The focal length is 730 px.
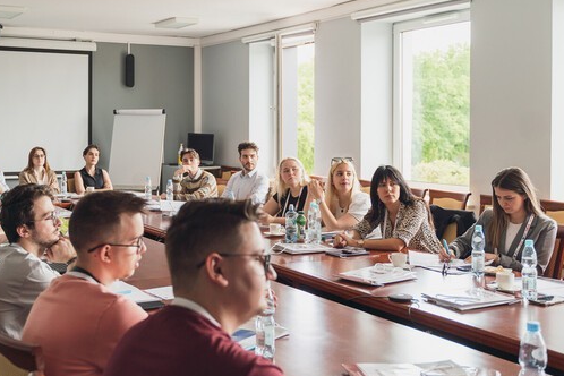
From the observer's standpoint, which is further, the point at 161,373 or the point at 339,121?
the point at 339,121

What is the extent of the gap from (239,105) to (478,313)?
6908 mm

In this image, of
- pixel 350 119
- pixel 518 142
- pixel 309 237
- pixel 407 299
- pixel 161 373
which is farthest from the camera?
pixel 350 119

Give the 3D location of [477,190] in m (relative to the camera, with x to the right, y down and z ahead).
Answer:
(1.65, 0.03, 6.35)

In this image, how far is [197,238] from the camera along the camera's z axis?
4.58ft

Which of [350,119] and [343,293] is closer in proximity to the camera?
[343,293]

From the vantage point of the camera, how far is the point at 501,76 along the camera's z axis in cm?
609

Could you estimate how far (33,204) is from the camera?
2.62 m

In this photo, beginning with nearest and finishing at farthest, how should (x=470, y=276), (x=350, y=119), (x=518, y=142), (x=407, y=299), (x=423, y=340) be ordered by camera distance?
(x=423, y=340), (x=407, y=299), (x=470, y=276), (x=518, y=142), (x=350, y=119)

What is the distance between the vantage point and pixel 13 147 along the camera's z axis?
29.3 feet

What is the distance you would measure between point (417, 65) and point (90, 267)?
5986mm

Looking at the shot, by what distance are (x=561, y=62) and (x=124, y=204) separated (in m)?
4.58

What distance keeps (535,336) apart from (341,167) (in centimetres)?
343

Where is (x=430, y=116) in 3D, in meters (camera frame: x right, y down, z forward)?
(1.43, -0.69, 7.24)

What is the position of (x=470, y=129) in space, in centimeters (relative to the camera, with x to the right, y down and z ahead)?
(160, -49, 642)

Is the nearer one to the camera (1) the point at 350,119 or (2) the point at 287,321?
(2) the point at 287,321

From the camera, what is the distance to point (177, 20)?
27.5 ft

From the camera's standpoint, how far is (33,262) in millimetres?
2516

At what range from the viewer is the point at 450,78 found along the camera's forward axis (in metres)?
6.95

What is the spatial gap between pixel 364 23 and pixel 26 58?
4299mm

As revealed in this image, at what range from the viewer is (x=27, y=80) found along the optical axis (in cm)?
899

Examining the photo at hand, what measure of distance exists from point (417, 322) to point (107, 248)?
1334mm

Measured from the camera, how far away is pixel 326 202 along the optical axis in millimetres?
5414
